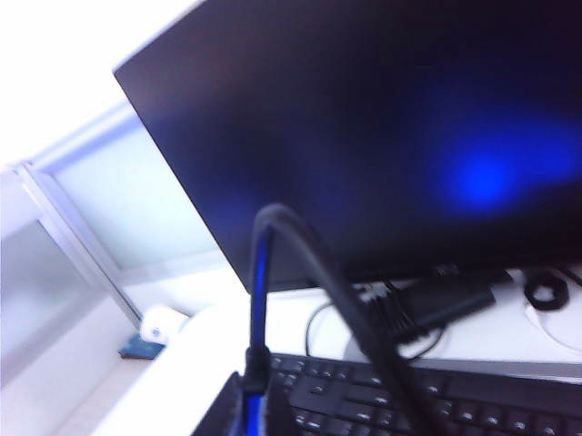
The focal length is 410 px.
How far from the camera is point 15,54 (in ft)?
2.351

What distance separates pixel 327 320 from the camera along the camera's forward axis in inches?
22.25

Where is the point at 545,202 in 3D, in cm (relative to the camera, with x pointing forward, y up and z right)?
(31.4, 1.1, 18.8)

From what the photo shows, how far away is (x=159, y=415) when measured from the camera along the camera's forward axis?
0.556m

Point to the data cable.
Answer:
(274, 219)

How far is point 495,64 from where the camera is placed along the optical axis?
0.279 metres

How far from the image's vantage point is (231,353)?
604 mm

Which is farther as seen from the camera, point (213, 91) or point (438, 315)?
point (438, 315)

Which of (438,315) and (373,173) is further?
(438,315)

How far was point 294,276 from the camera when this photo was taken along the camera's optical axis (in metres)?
0.504

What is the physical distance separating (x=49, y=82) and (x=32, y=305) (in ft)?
1.342

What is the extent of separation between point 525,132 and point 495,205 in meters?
0.065

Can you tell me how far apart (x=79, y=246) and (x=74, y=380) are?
258 millimetres

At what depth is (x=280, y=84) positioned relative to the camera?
1.195 ft

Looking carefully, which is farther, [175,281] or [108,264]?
[108,264]

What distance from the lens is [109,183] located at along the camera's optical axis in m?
0.745

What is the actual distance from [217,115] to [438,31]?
223mm

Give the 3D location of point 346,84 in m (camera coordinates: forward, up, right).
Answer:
(0.335, 0.107, 0.041)
